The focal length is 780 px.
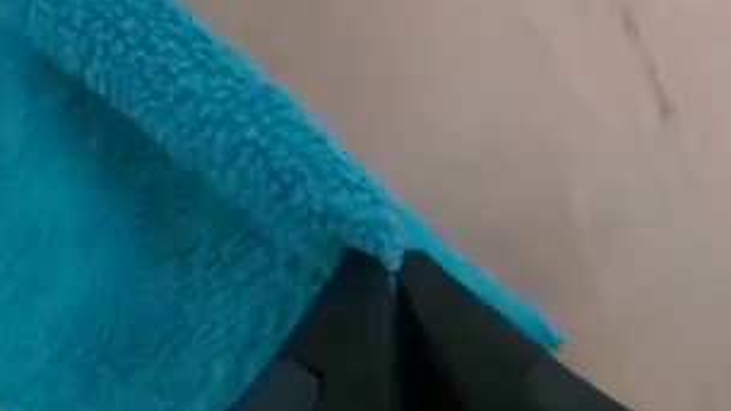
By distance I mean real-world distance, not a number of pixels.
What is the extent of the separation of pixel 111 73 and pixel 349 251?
0.048 meters

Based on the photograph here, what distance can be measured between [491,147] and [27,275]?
83mm

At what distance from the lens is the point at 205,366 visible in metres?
0.126

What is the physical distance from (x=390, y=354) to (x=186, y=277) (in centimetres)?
5.9

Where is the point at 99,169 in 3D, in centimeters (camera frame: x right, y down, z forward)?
(-4.6, -0.6, 13.3)

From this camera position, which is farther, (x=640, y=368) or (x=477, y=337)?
(x=640, y=368)

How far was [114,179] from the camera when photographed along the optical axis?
0.435 ft

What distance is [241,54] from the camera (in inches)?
5.70

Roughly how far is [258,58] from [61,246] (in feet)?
0.159

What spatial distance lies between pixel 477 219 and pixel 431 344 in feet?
0.188

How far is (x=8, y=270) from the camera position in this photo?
134mm

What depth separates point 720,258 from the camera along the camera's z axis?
0.429 ft

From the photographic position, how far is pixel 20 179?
135 millimetres

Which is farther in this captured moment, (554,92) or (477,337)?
(554,92)

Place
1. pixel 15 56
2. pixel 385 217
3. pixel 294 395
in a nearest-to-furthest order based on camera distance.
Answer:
pixel 294 395 < pixel 385 217 < pixel 15 56

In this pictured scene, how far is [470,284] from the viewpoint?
130mm

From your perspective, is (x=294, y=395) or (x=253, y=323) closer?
(x=294, y=395)

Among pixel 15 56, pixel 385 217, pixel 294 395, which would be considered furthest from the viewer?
pixel 15 56

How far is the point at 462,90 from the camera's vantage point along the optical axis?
0.456 ft

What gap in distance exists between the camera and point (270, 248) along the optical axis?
0.124m

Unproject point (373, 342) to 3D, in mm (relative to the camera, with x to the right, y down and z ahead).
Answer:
(1, 14, 80)

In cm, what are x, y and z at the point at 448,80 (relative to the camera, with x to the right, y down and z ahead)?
(1.4, -2.2, 14.0)
